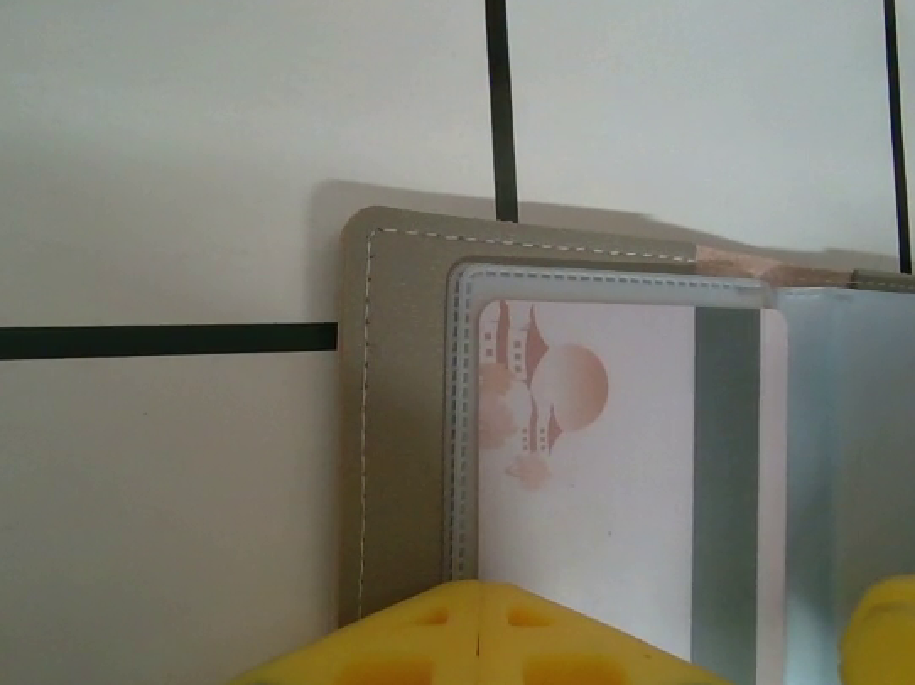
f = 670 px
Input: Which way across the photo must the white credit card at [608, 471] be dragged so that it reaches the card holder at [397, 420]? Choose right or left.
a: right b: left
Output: b
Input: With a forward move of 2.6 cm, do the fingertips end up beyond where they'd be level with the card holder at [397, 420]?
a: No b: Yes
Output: b
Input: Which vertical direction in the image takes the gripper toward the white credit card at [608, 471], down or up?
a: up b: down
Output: a
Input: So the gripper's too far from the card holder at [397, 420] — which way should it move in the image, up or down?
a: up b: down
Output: a
